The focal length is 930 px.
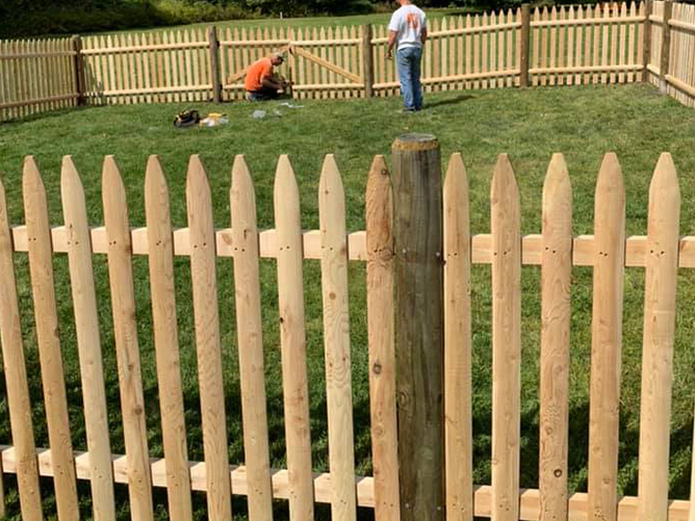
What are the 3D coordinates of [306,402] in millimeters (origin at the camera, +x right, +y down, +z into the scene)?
(-146, 507, 3306)

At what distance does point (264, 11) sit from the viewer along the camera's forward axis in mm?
53213

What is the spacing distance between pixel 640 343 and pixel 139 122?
34.9 ft

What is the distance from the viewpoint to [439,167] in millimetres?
2977

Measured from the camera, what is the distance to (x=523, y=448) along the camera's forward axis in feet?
14.0

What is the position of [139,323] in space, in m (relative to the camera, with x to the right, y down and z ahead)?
(-1.34, 0.41, 6.00)

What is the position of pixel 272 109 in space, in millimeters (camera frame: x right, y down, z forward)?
(-1234, -2468, 15182)

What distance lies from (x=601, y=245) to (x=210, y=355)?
55.6 inches

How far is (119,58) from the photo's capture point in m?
18.0

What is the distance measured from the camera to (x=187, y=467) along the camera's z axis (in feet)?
11.5

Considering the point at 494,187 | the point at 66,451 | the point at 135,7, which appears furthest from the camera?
the point at 135,7

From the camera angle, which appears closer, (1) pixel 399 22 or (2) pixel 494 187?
(2) pixel 494 187

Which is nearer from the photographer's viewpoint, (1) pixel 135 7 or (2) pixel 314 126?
(2) pixel 314 126

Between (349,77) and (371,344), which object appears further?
(349,77)

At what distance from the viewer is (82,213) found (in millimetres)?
3392

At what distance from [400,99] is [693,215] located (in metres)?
8.97

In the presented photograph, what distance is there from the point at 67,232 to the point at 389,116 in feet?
35.0

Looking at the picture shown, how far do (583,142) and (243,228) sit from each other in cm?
854

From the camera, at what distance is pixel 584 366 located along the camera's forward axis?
5098 millimetres

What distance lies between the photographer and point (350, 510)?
3341mm

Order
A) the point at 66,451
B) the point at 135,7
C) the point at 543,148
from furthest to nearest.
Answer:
the point at 135,7, the point at 543,148, the point at 66,451

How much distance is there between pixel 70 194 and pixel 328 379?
3.72 feet

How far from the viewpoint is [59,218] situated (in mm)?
8276
